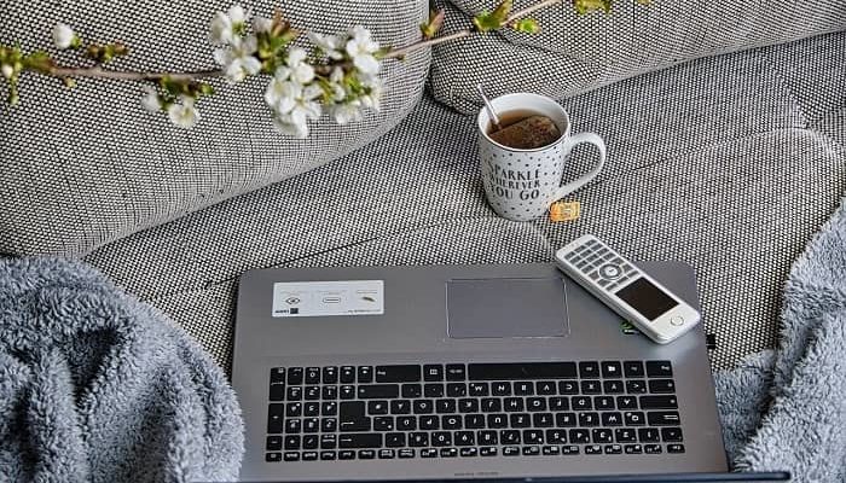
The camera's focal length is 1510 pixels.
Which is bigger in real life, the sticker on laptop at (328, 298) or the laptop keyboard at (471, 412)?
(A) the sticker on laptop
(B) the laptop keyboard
B
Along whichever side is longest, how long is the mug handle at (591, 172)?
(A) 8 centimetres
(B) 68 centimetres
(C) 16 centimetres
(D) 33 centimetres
A
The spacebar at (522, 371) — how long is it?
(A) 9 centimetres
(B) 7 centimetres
A
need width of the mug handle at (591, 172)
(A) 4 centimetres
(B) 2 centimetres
A
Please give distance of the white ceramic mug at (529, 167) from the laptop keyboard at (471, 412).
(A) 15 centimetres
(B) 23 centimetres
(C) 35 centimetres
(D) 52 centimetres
B
